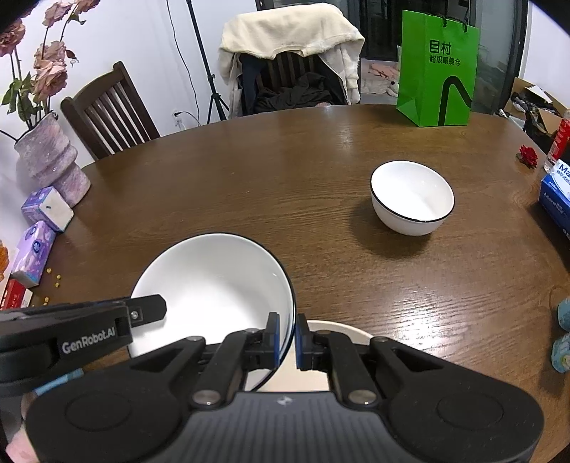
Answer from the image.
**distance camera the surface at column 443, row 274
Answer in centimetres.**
29.6 centimetres

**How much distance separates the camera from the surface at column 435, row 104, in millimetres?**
452 millimetres

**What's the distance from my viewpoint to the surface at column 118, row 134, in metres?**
0.794 metres

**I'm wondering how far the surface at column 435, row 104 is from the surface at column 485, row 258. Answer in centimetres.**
37.9 centimetres

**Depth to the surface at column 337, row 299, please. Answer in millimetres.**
299 millimetres

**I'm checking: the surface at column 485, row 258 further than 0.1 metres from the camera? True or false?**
true

